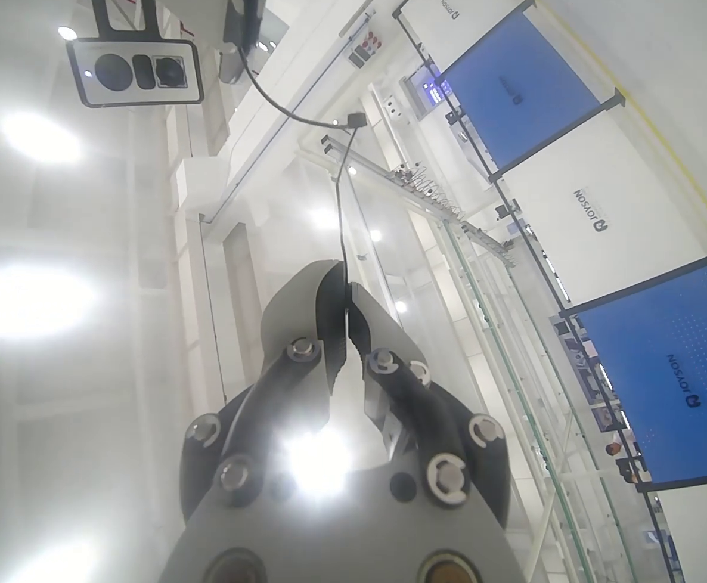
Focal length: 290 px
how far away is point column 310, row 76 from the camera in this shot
roughly 150.9 inches
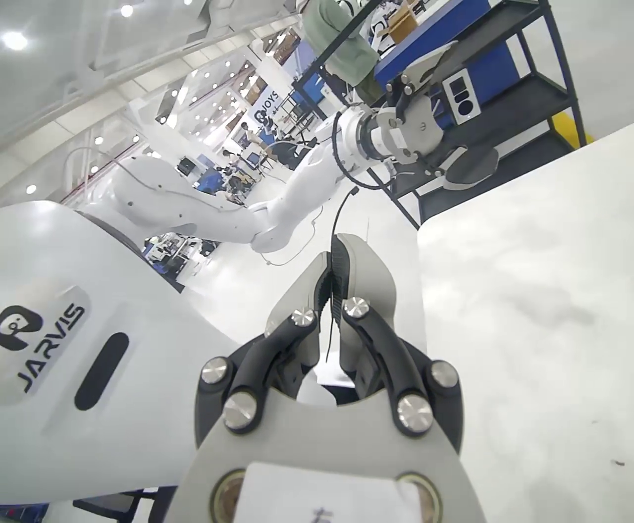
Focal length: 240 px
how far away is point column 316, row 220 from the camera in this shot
roughly 116.4 inches
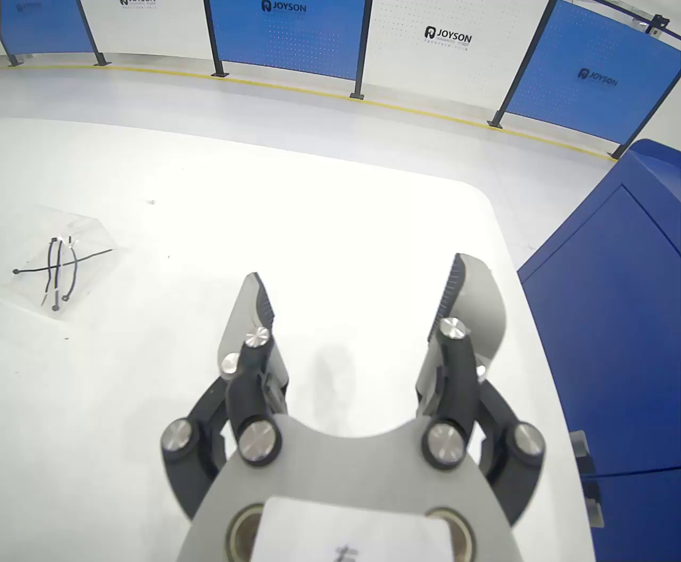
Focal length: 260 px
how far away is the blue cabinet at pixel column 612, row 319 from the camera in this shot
roughly 10.3 inches
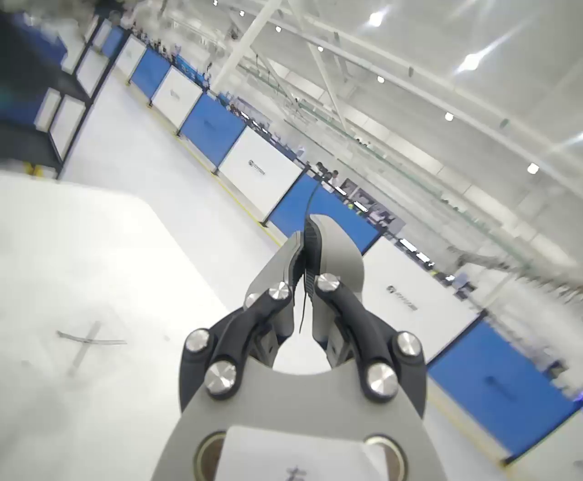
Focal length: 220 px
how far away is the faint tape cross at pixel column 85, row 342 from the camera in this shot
roughly 13.3 inches
